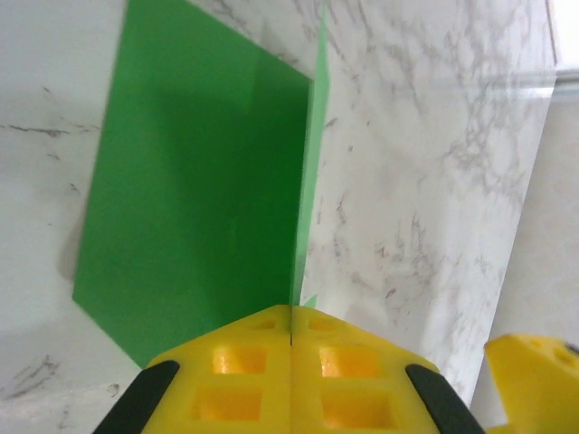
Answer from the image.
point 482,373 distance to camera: 23 inches
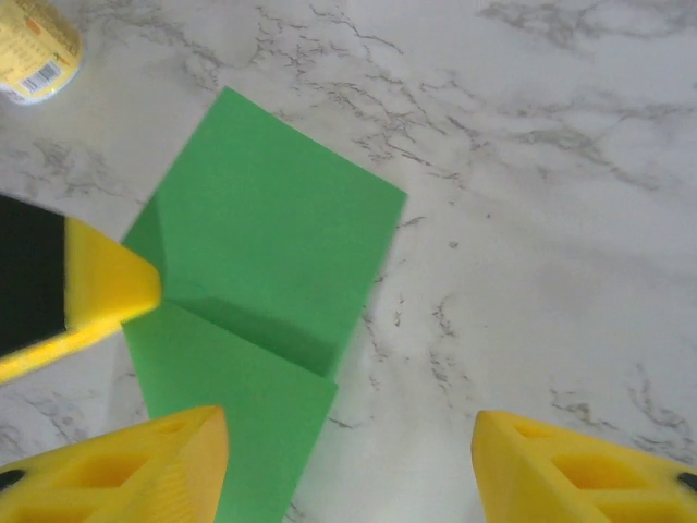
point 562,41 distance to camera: 9 inches
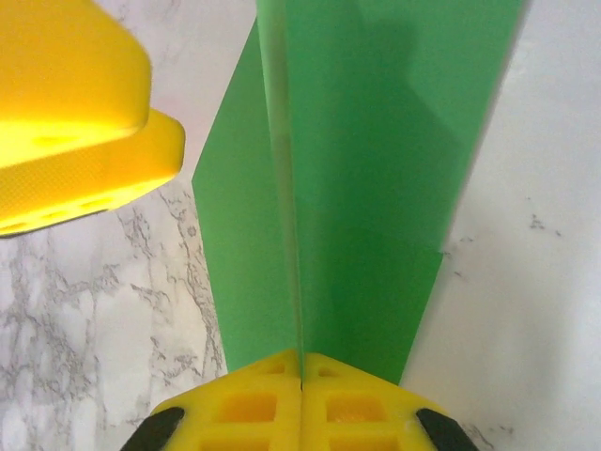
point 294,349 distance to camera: 4 inches
